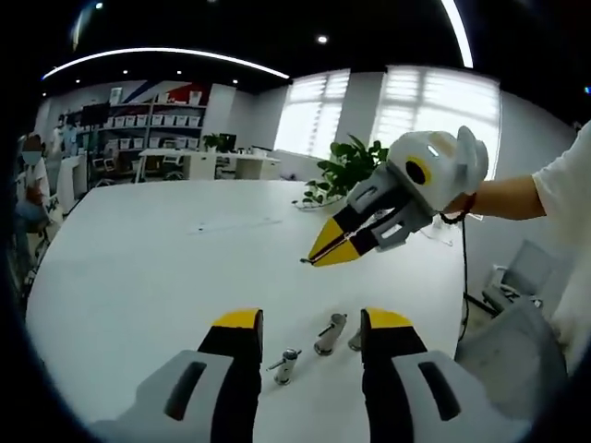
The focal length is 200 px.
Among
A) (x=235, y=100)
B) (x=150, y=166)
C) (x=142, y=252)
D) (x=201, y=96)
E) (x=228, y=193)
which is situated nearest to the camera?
(x=142, y=252)

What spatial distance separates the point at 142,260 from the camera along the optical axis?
27.0 cm

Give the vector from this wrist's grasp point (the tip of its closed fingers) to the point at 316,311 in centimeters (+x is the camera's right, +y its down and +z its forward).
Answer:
(0.9, 7.9, 17.5)

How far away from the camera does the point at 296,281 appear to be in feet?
1.16

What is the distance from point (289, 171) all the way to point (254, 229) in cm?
343.7

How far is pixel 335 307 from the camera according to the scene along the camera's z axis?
1.001 ft

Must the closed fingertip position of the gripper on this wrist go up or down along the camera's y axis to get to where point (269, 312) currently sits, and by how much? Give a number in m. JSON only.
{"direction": "down", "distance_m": 0.072}

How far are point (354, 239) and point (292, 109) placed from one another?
4.33m

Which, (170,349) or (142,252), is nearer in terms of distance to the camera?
(170,349)

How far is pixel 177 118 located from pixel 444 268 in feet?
17.66

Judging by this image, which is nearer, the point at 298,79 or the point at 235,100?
the point at 298,79

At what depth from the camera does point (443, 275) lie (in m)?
0.49

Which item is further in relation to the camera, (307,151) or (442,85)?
(307,151)

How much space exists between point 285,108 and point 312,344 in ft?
15.00

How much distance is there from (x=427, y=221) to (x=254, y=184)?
1010mm

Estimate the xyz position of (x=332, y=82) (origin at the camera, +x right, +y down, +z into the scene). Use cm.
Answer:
(45.1, -261.0, 286.9)

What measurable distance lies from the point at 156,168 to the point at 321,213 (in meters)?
4.53

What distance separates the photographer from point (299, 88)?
11.411 ft

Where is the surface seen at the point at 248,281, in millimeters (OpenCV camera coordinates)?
(-104, 98, 322)

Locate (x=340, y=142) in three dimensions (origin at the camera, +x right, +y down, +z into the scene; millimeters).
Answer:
(497, -1280, 2822)

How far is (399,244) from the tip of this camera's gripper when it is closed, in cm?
11.3

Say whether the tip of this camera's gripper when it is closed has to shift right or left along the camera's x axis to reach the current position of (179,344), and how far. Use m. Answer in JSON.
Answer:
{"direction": "left", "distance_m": 0.160}

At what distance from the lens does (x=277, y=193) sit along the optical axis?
953 mm

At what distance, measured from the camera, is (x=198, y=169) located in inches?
96.20

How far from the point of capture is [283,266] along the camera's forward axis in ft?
1.28

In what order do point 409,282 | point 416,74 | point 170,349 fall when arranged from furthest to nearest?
point 416,74
point 409,282
point 170,349

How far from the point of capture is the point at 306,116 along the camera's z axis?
3413mm
